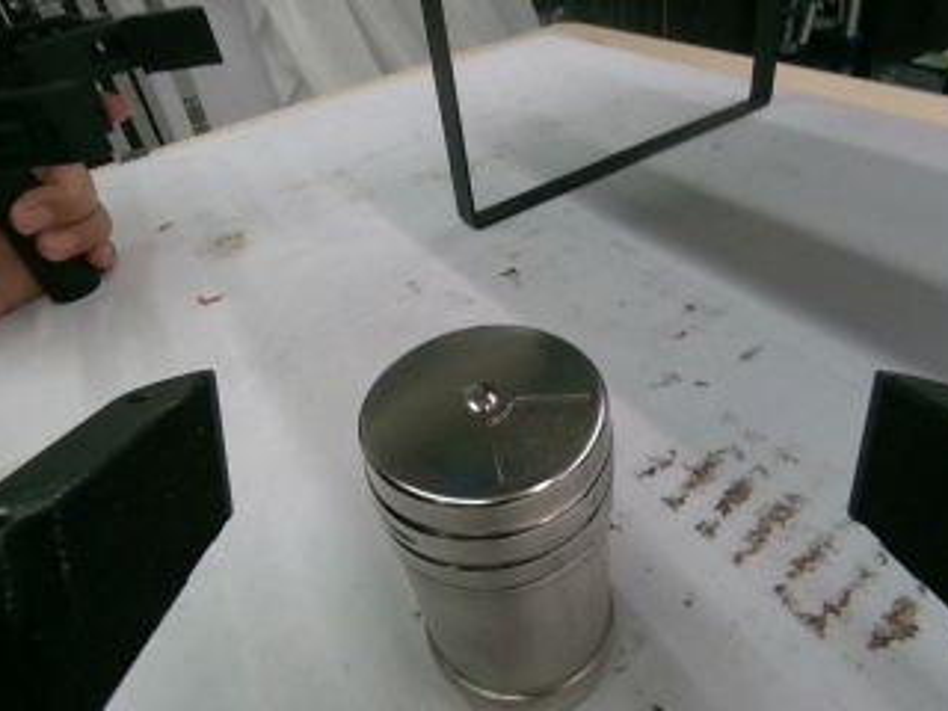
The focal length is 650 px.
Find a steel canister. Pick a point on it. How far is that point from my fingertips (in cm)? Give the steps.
Where the fingertips would meet: pixel (530, 391), depth: about 11.2 cm
Steel canister: pixel (490, 505), depth: about 8.9 cm
Forward = object depth - fingertip depth = 8.9 - 11.2 = -2.3 cm
Right of the fingertips: about -0.7 cm
Down from the fingertips: about 1.4 cm
Total distance = sqrt(forward^2 + right^2 + down^2) = sqrt((-2.3)^2 + (-0.7)^2 + 1.4^2) = 2.8 cm
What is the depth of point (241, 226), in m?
0.347
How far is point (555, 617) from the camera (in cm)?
11.2
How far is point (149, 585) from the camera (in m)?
0.074
